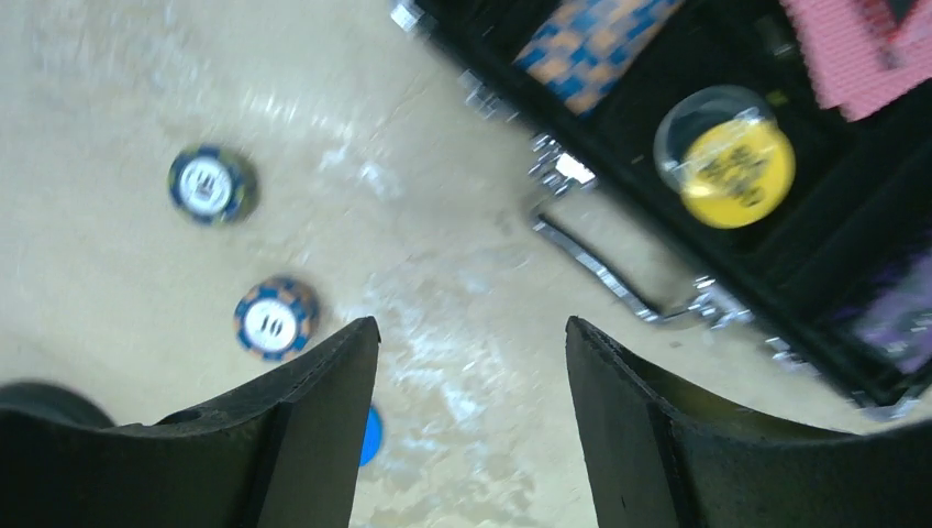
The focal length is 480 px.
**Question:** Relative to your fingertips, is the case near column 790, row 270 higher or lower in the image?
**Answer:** The case near column 790, row 270 is higher in the image.

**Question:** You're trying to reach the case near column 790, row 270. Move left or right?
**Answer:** Right, no doubt.

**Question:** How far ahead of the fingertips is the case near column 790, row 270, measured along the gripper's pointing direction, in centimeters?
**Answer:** About 8.0 cm, forward only.

